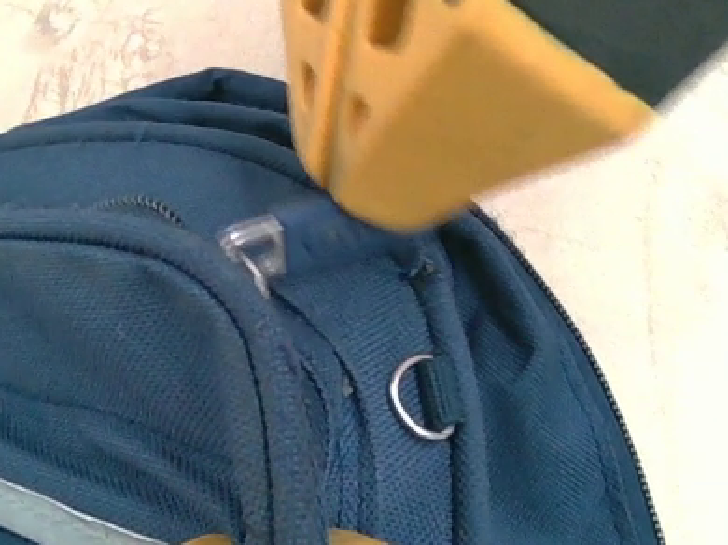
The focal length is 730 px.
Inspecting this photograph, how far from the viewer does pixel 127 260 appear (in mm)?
113

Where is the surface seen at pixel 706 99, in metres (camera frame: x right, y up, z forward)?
(0.119, 0.060, 0.273)

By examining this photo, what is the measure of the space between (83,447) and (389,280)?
63 millimetres

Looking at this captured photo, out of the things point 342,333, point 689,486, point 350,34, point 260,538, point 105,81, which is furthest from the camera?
point 105,81

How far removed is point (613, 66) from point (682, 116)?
0.656 ft

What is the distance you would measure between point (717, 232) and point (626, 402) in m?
0.07

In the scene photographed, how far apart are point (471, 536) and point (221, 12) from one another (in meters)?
0.28

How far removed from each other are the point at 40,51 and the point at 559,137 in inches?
12.53

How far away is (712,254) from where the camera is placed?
0.801 feet

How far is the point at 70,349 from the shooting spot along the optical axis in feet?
0.39

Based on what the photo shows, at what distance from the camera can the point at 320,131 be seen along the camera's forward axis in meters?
0.11

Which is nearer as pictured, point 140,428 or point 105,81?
point 140,428

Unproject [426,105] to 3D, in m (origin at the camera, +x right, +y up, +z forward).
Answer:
(0.007, 0.020, 0.092)

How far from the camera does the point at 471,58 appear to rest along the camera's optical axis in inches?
3.35

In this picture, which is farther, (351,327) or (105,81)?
(105,81)

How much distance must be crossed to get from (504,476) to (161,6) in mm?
289

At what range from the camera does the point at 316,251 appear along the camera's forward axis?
139mm

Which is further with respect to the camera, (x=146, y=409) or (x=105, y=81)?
(x=105, y=81)

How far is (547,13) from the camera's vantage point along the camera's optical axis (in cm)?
8.4

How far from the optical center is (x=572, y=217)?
257 mm

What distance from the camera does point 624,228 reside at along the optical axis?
25.3 cm

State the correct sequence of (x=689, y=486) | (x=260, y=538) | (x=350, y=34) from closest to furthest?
(x=260, y=538) < (x=350, y=34) < (x=689, y=486)

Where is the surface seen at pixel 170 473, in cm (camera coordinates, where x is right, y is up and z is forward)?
(-2.9, -3.1, 10.7)
